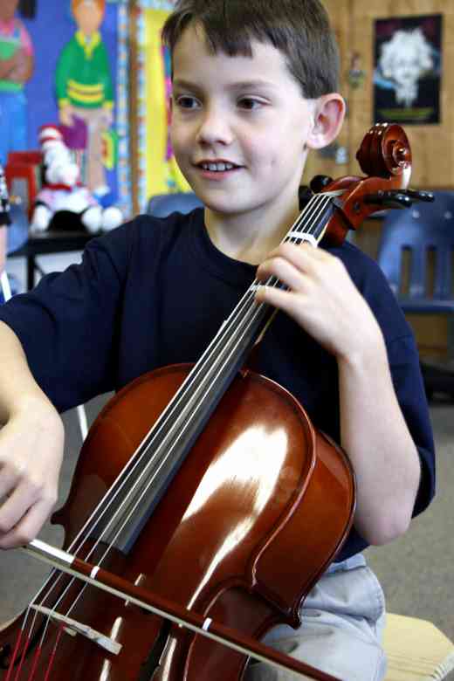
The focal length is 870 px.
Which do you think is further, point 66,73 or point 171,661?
point 66,73

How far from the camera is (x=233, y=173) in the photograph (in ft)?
2.66

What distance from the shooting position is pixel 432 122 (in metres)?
3.99

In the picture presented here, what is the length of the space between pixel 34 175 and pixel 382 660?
101 inches

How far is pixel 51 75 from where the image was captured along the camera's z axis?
3.13 metres

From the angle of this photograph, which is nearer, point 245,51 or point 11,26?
point 245,51

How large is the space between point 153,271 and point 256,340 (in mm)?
204

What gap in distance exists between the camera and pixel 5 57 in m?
2.91

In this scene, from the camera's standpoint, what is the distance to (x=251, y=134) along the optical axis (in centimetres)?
80

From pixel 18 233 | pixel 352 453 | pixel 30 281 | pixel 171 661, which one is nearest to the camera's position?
pixel 171 661

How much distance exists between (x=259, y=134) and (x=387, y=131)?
174 mm

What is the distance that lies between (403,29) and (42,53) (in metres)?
1.76

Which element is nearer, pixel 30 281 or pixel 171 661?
pixel 171 661

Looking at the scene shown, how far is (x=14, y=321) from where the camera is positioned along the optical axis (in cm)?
86

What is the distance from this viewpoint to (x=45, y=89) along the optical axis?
3.12 metres

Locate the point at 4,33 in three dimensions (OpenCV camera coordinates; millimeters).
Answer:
(-740, -1022, 2902)

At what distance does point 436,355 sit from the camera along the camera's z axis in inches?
152

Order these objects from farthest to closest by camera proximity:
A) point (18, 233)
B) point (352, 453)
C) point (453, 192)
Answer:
point (453, 192)
point (18, 233)
point (352, 453)

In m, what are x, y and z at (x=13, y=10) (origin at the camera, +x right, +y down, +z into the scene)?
(-0.72, -1.11, 2.95)

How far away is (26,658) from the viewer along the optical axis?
2.06 ft

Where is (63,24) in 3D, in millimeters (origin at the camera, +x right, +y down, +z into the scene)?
(-596, -1152, 3172)

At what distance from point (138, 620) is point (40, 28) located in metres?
2.84

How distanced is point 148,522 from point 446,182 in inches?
144
